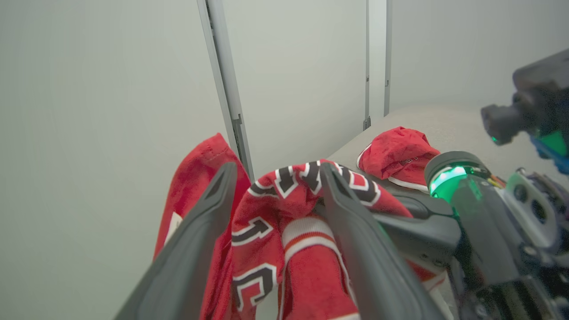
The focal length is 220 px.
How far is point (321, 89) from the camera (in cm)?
106.2
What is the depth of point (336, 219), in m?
0.075
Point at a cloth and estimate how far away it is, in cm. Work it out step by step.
Pixel: (394, 159)
Opposite edges: (391, 181), (406, 128)
Size in the image = √((406 - 391)² + (181 - 128)²) = 55 px
Real size ≈ 11.0 cm
Distance = focal length · real size / size in the image = 220 · 11.0 / 55 = 44.0 cm
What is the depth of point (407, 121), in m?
0.824
